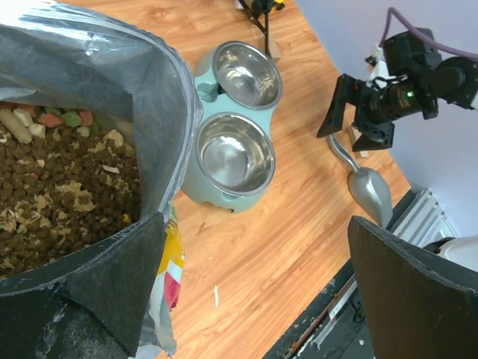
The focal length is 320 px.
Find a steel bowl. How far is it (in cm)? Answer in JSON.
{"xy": [245, 70], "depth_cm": 58.3}
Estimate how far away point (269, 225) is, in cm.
53.8
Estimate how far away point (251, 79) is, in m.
0.590
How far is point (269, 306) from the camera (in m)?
0.493
